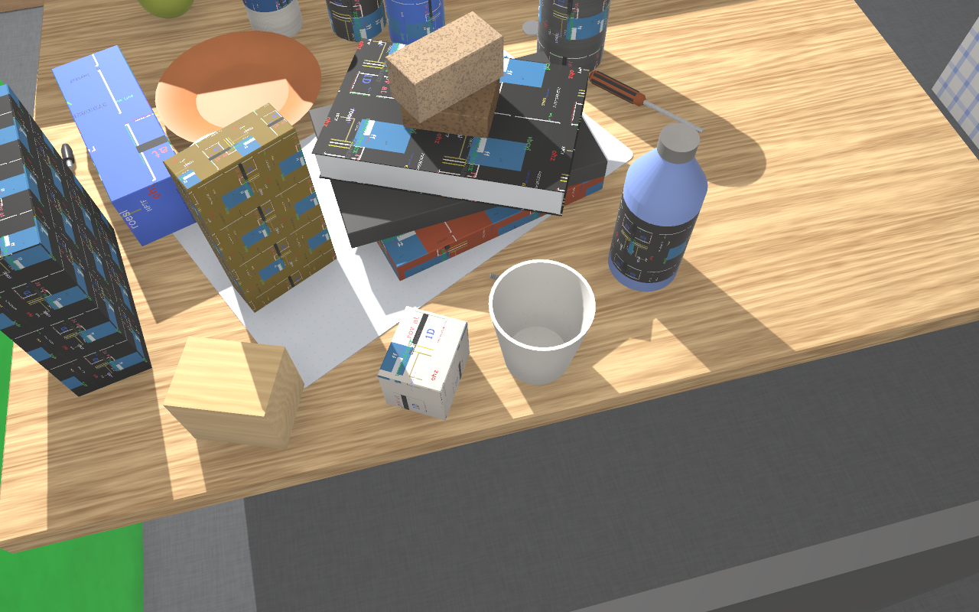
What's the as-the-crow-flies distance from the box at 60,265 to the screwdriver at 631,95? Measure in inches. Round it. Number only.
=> 22
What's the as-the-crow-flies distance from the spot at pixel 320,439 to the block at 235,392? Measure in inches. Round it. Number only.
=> 3
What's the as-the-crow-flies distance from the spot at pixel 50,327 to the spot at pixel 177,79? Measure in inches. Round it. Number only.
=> 15
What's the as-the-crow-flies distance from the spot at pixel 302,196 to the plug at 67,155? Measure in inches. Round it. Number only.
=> 13
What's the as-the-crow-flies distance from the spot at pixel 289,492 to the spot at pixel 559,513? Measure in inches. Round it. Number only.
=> 18
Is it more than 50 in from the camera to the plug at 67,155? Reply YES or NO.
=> NO
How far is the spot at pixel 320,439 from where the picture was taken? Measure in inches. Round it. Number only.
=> 24
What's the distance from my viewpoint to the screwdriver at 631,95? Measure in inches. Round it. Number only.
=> 32
